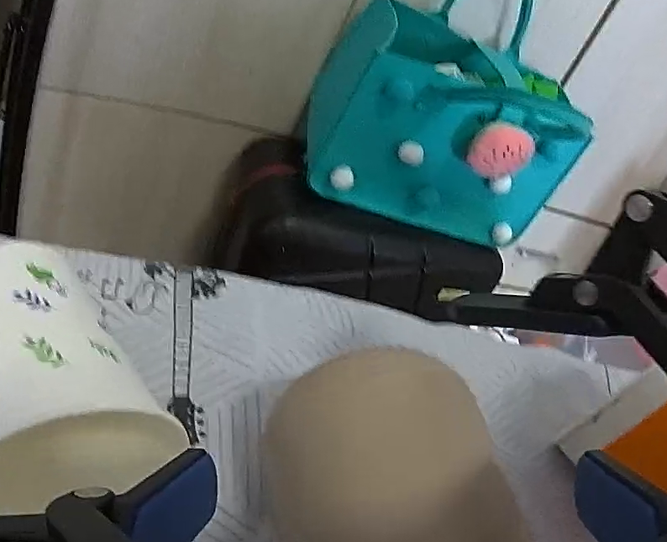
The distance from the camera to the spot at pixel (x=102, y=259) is 271 millimetres.
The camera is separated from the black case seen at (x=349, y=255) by 717 millimetres.
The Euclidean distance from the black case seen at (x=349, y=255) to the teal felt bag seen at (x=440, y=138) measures 168 millimetres.
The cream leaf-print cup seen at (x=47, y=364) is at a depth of 152 millimetres.
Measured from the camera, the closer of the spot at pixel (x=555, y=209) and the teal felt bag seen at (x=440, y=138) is the teal felt bag seen at (x=440, y=138).
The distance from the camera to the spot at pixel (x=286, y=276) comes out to 727 millimetres.
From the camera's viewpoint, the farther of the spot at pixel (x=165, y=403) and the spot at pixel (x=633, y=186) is the spot at pixel (x=633, y=186).
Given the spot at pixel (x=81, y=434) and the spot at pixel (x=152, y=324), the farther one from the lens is the spot at pixel (x=152, y=324).
